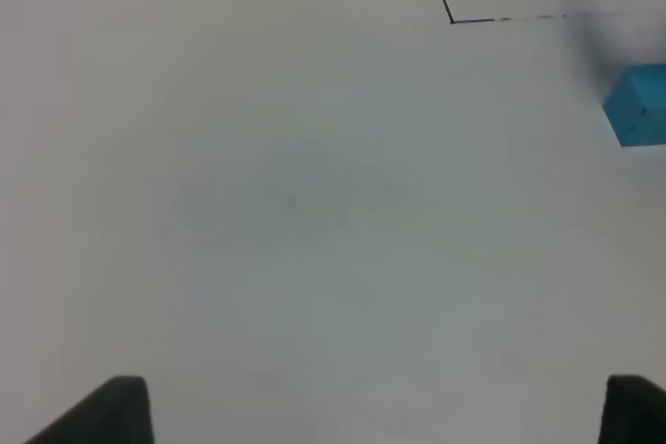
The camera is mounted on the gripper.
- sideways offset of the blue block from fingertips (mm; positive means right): 168
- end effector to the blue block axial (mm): 297
